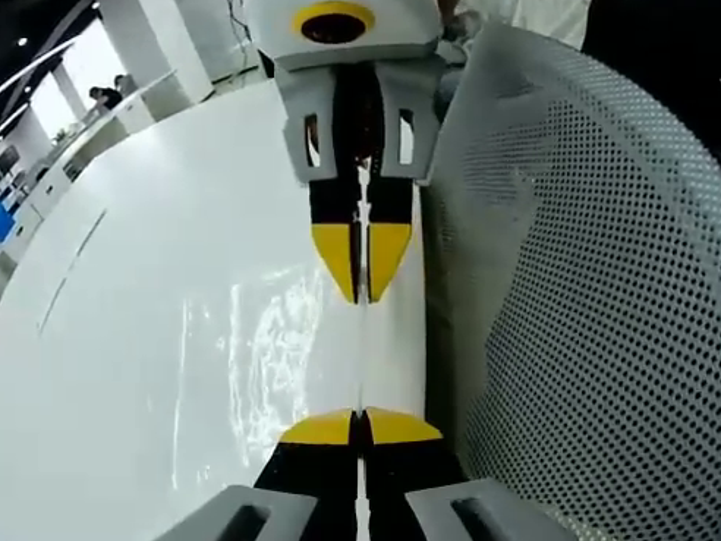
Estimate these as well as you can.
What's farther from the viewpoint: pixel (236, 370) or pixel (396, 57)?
Pixel (236, 370)
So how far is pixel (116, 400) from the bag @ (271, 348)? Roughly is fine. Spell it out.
Eighteen centimetres
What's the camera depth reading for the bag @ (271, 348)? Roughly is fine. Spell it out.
Twenty-one centimetres
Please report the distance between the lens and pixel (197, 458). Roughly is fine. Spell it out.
Seventeen centimetres
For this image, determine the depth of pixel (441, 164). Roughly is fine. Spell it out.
Twenty-four centimetres
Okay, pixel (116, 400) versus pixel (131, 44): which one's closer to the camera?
Pixel (116, 400)
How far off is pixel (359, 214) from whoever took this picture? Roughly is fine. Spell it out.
Sixteen centimetres
